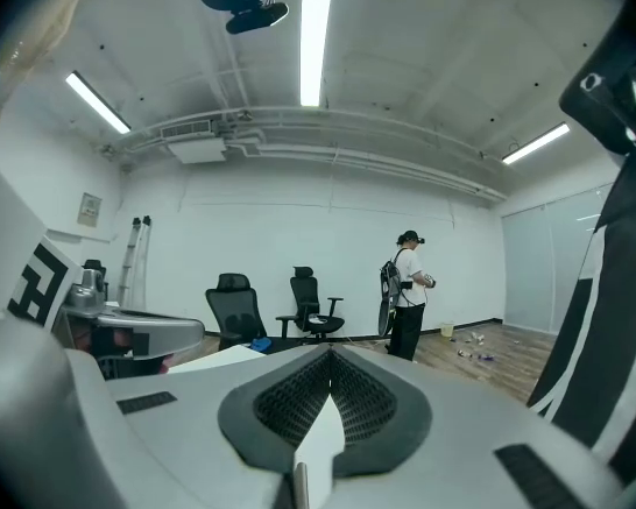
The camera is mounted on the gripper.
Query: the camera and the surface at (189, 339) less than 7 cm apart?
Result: No.
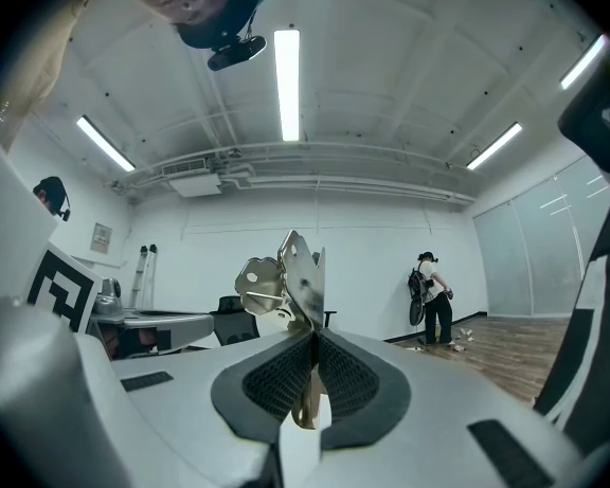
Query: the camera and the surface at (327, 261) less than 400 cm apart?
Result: Yes.
